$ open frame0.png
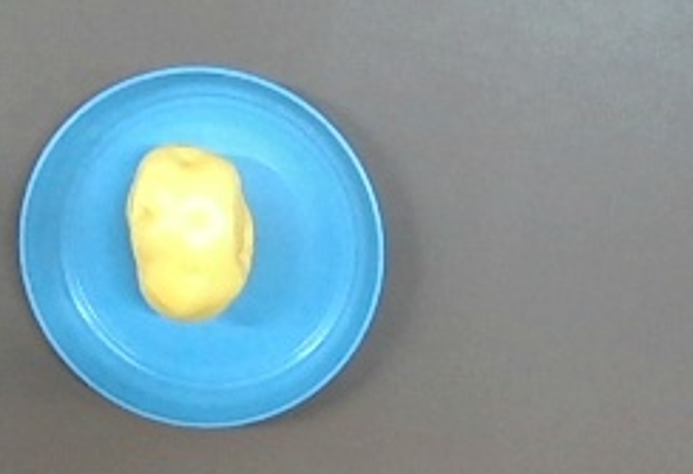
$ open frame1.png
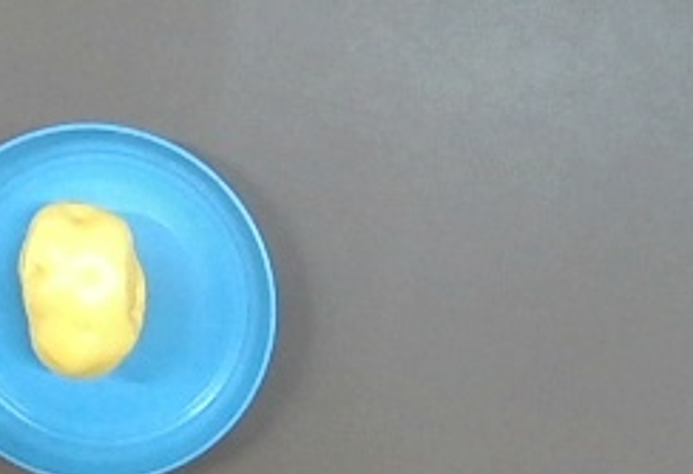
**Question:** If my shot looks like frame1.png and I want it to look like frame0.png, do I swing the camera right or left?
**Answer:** left

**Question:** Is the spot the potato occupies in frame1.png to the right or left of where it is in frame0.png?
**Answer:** left

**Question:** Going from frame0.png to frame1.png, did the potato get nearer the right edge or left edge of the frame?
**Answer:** left edge

